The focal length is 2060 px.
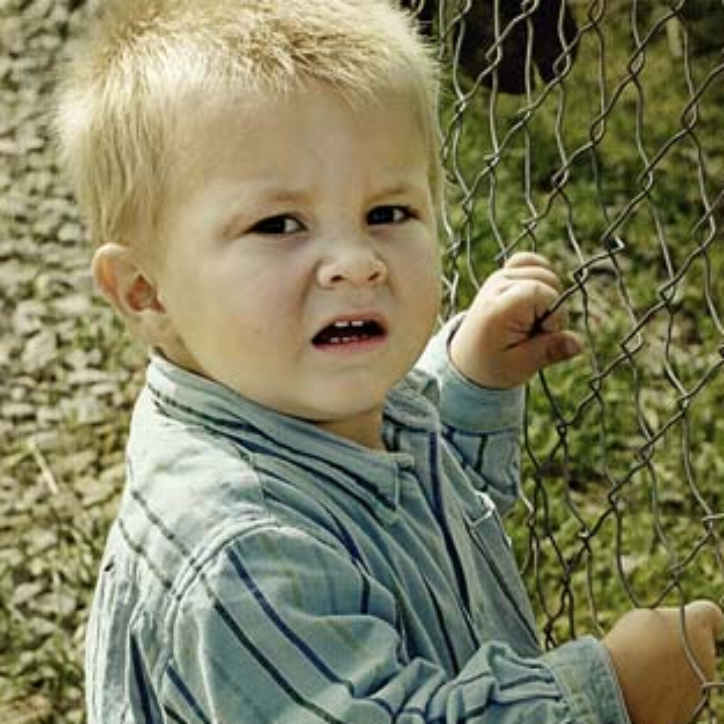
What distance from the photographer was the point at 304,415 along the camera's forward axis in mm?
1693

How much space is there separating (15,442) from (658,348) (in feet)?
4.43

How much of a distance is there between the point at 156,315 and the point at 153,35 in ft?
0.77

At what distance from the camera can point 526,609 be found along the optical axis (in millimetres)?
1869

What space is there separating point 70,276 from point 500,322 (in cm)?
239

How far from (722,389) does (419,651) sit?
2394 millimetres

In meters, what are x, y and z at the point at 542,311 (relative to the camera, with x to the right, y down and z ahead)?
(0.17, -0.05, 1.99)

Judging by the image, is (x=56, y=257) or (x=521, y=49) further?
(x=56, y=257)

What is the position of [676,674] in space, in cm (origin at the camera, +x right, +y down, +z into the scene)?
(24, 24, 159)

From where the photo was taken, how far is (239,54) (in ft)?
5.49

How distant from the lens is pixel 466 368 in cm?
201

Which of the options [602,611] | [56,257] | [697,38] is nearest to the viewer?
[602,611]

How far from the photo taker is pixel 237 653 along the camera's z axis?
1532mm

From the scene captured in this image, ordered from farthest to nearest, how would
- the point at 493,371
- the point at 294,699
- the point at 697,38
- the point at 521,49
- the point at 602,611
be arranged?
the point at 697,38 → the point at 602,611 → the point at 521,49 → the point at 493,371 → the point at 294,699

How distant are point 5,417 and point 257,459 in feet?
7.60

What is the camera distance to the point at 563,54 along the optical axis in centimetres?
219

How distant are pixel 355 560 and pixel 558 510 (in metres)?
2.04

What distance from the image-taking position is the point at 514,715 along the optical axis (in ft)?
5.05

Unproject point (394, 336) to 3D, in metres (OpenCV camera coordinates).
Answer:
(0.03, -0.02, 1.67)

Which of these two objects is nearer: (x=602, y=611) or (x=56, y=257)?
(x=602, y=611)

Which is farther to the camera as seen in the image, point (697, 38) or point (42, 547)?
point (697, 38)

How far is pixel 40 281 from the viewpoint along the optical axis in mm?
4228

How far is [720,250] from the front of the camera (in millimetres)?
4474
